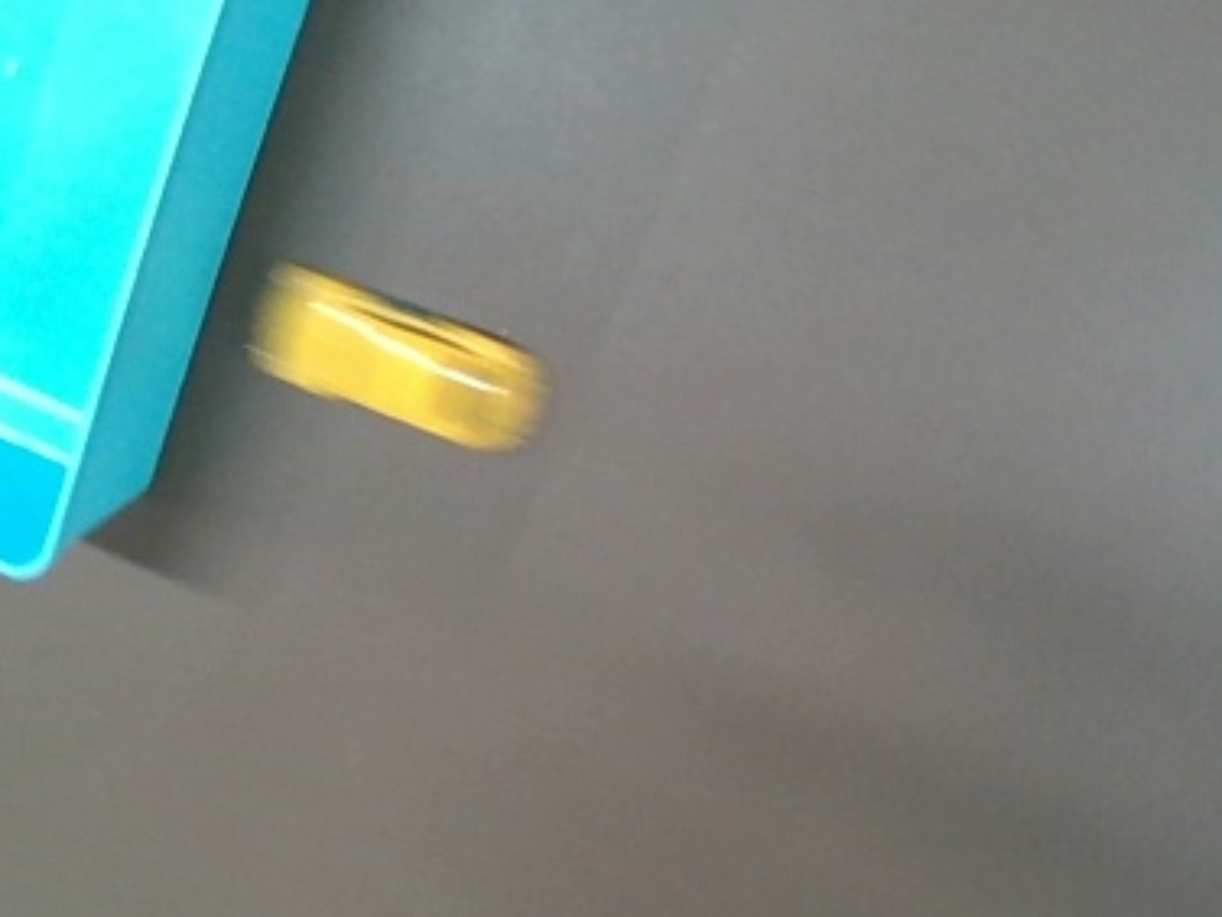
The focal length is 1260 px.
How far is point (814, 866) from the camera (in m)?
0.575
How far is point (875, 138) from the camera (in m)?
0.500
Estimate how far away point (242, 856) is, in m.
0.597
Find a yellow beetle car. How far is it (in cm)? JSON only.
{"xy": [339, 339], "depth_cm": 53.4}
